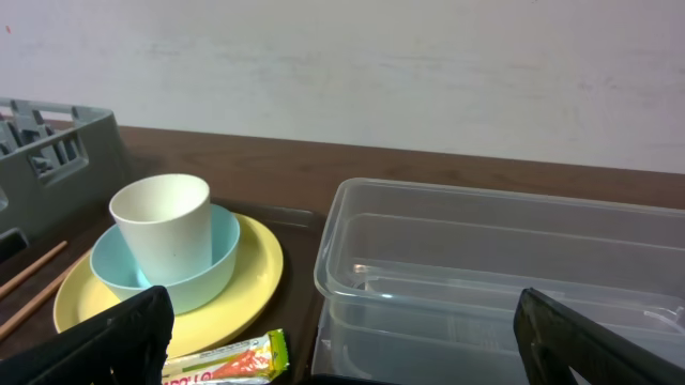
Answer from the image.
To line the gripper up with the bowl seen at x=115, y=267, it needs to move 0.188 metres left.
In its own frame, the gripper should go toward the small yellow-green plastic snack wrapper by 0.063 metres left and 0.137 metres down.
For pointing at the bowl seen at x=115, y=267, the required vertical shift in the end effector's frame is down.
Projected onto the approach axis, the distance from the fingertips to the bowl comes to 0.161 metres.
